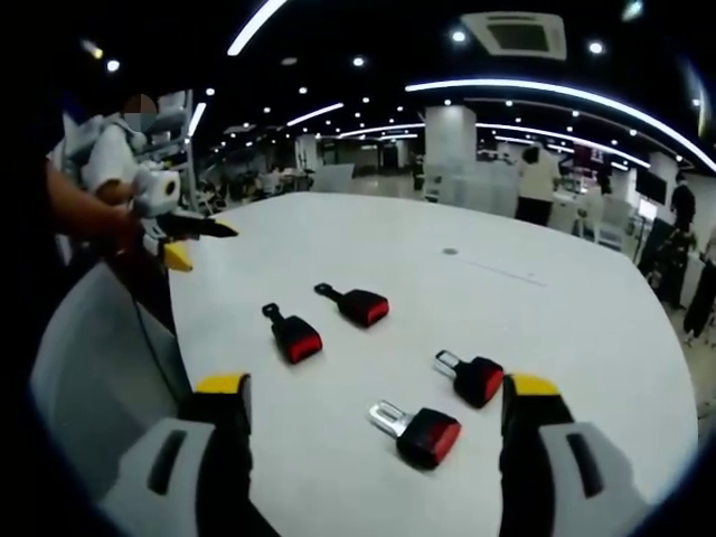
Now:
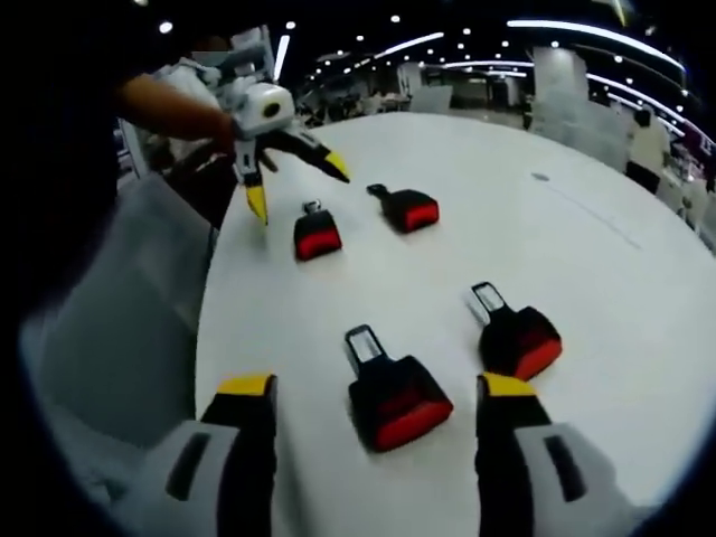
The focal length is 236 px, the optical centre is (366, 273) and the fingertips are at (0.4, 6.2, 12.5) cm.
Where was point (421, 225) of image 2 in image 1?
[377, 318]
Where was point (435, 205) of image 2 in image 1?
[386, 301]
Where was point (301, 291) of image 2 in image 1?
[306, 389]
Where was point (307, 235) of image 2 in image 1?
[294, 342]
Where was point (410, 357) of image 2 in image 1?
[424, 408]
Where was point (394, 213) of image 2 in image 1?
[351, 311]
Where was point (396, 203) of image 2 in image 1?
[351, 302]
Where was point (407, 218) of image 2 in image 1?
[368, 316]
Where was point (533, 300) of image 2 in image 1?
[477, 352]
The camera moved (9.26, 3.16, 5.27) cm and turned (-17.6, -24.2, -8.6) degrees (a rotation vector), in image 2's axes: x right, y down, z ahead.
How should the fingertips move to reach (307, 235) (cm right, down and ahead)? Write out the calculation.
Match in image 1: (294, 342)
Lens distortion: small
With the camera's turn undone = (294, 342) rotated by (17.6, 24.2, 8.6) degrees = (394, 262)
Disparity in x = 394 - 307 = 87 px
Pixels from centre = 394 - 366 = 28 px
Depth = (focal length · move right - pixels from centre · move ahead) / disparity = (236 · 9.26 - 28 · 5.27) / 87 = (2185.36 - 147.56) / 87 = 2037.8 / 87 = 23.4 cm
Right of the camera ≈ -6.0 cm
Down from the camera ≈ -3.9 cm
From the fingertips = (right, down, depth) - fingertips = (-6.0, -3.9, 23.4) - (0.4, 6.2, 12.5) = (-6.4, -10.1, 10.9) cm
Between the fingers? no
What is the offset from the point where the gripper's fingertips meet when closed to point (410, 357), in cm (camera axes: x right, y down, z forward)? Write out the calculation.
Match in image 1: (424, 408)
Lens distortion: large, but it mostly cancels out here
With the camera's turn undone = (424, 408) rotated by (17.6, 24.2, 8.6) degrees = (514, 354)
Disparity in x = 514 - 410 = 104 px
Pixels from centre = 514 - 366 = 148 px
Depth = (focal length · move right - pixels from centre · move ahead) / disparity = (236 · 9.26 - 148 · 5.27) / 104 = (2185.36 - 779.96) / 104 = 1405.4 / 104 = 13.5 cm
Right of the camera ≈ 2.7 cm
Down from the camera ≈ 5.1 cm
From the fingertips = (right, down, depth) - fingertips = (2.7, 5.1, 13.5) - (0.4, 6.2, 12.5) = (2.3, -1.1, 1.0) cm
Between the fingers? maybe
